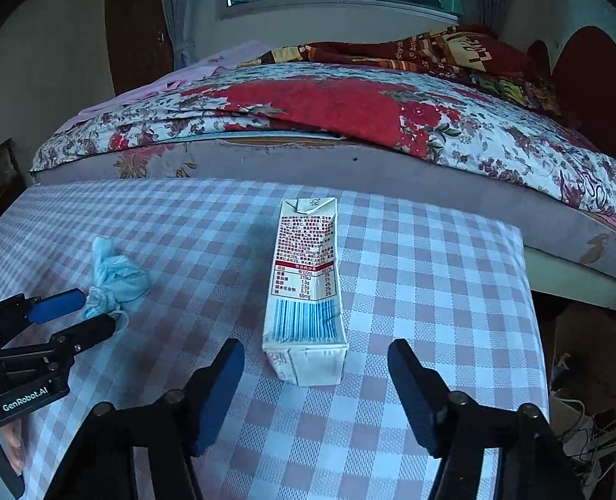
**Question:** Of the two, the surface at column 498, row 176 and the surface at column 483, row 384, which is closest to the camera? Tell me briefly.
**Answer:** The surface at column 483, row 384 is in front.

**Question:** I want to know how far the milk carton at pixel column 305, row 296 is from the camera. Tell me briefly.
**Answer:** About 4.8 inches from the camera.

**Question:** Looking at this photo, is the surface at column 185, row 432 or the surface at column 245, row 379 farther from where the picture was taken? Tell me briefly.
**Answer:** That would be the surface at column 245, row 379.

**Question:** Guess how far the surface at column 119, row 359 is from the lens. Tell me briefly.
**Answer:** 5.8 inches.

